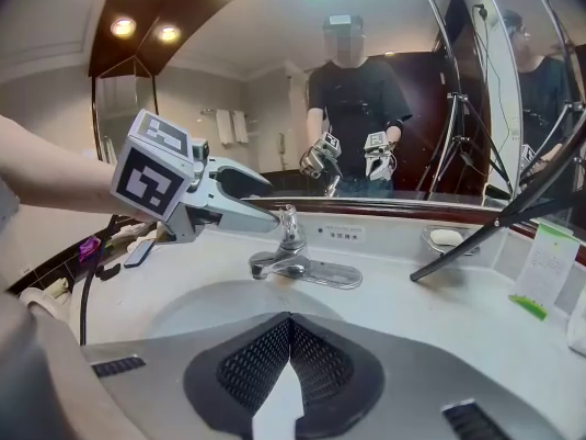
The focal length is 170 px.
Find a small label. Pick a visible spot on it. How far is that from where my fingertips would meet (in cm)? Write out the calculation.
Where the fingertips would meet: pixel (281, 305), depth: about 10.7 cm
Small label: pixel (342, 234), depth: about 37.5 cm
Forward = object depth - fingertip depth = 37.5 - 10.7 = 26.8 cm
Right of the fingertips: about 12.5 cm
Down from the fingertips: about -3.7 cm
Distance = sqrt(forward^2 + right^2 + down^2) = sqrt(26.8^2 + 12.5^2 + (-3.7)^2) = 29.8 cm
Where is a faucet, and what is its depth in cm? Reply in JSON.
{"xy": [291, 260], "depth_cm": 30.1}
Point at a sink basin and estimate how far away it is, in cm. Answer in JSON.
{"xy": [210, 305], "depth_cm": 31.3}
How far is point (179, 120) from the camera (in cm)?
112.1
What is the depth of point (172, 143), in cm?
12.5
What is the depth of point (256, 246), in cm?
48.7
